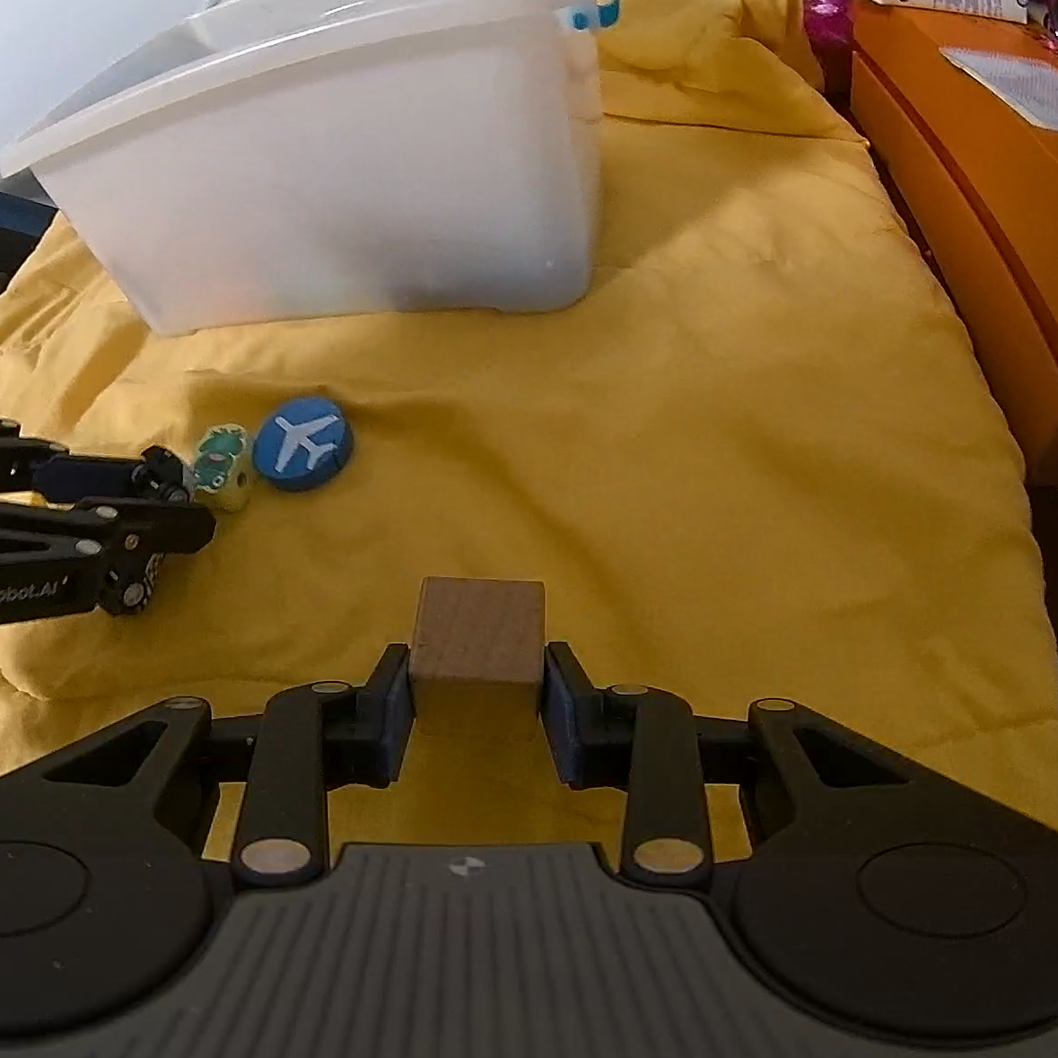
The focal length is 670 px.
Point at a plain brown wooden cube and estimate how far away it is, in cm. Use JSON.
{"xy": [479, 631], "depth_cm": 13.2}
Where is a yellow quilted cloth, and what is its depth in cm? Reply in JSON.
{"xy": [709, 459], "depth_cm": 20.3}
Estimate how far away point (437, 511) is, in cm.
22.0
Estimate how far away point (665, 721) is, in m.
0.086
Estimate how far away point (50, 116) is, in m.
0.242
